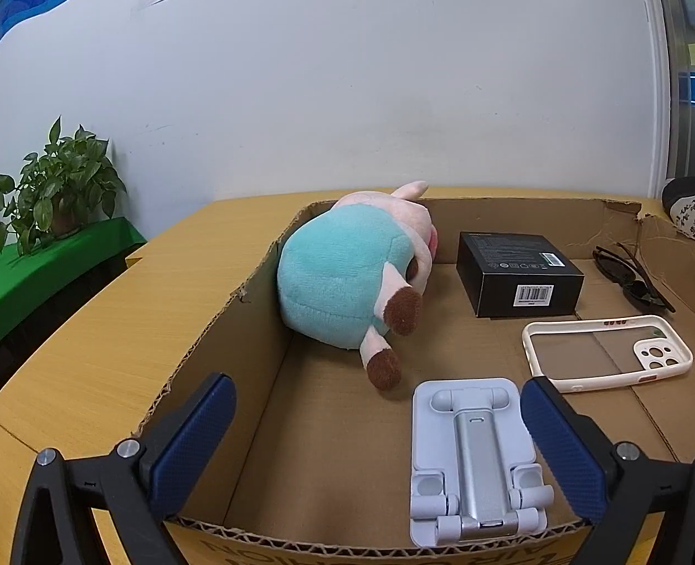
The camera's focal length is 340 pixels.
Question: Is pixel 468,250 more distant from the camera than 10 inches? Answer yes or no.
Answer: Yes.

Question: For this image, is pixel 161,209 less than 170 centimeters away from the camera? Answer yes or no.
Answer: Yes.

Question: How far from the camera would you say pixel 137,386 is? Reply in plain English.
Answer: The z-distance from the camera to pixel 137,386 is 23.9 centimeters.

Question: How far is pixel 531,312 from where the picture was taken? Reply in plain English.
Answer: Pixel 531,312 has a depth from the camera of 26.9 centimeters.

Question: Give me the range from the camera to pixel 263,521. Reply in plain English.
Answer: The distance between the lens and pixel 263,521 is 13.8 centimeters.

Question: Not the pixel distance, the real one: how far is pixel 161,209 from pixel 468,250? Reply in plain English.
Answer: Pixel 161,209 and pixel 468,250 are 94.2 centimeters apart.

